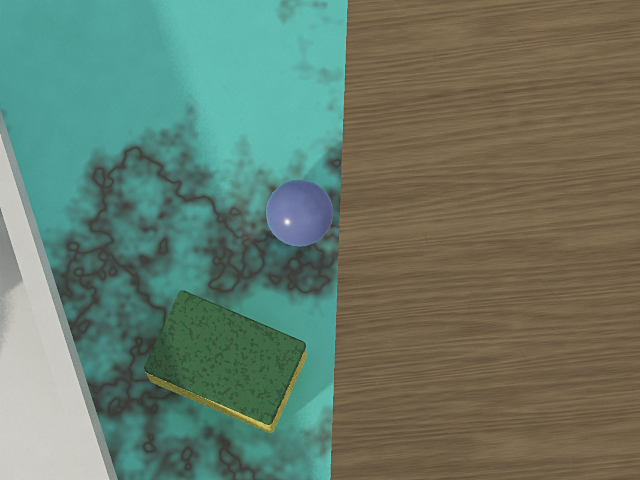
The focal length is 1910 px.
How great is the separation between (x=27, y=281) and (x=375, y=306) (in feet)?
3.076

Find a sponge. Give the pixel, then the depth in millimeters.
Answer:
[226, 361], 1176 millimeters

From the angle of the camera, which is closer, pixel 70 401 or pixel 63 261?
pixel 70 401

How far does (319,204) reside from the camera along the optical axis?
120.2 centimetres

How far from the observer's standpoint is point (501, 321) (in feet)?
6.742

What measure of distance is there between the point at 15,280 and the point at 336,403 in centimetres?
84.6

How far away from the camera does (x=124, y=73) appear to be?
4.153ft

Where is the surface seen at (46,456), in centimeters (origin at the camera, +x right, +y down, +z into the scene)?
(-17.1, 13.6, 119.9)

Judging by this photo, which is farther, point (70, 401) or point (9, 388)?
point (9, 388)

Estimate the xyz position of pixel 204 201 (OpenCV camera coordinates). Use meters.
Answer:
(-0.075, -0.025, 1.243)

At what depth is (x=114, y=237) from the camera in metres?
1.237

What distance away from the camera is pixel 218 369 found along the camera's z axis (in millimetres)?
1175

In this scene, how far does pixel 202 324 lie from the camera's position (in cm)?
118.2

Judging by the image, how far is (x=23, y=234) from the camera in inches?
45.70

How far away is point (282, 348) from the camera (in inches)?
46.39

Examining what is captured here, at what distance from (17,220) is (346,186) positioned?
3.136 ft

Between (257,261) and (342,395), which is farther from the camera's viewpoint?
(342,395)

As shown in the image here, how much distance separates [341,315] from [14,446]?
2.902 feet
